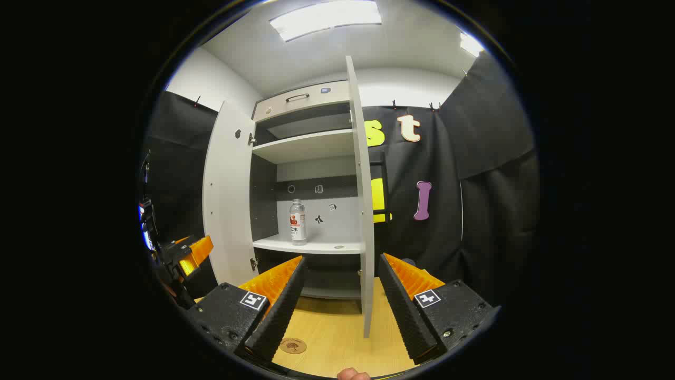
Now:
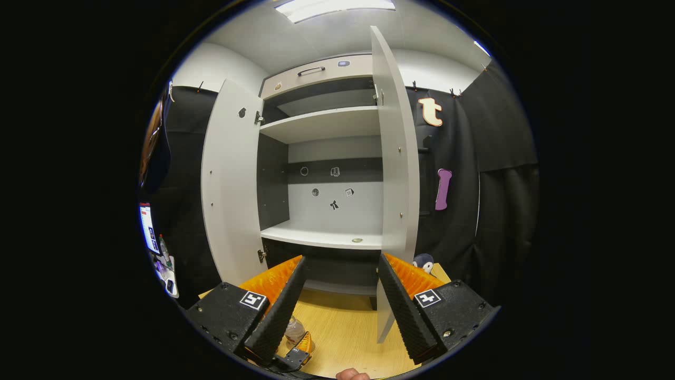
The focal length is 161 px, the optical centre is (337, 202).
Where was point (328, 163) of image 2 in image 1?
[313, 182]
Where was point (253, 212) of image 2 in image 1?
[247, 223]
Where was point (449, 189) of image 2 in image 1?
[429, 199]
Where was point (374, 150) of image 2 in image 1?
[351, 168]
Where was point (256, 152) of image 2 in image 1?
[249, 170]
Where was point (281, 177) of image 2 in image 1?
[271, 194]
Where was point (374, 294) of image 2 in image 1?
[359, 298]
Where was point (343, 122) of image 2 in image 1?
[323, 144]
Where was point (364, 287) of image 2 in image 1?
[351, 291]
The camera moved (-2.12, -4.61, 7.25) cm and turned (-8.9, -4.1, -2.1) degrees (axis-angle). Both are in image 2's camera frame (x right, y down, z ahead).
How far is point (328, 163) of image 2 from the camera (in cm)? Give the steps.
Same point in image 1: (313, 182)
Lens distortion: small
Without the rotation = (313, 182) rotated by (8.9, 4.1, 2.1) degrees = (325, 155)
Disparity in y = 155 − 163 = -8 px, too small to triangulate
Depth ≈ 72.6 cm
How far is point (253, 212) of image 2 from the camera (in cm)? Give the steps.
Same point in image 1: (247, 223)
Lens distortion: too large to triangulate
Depth ≈ 53.3 cm
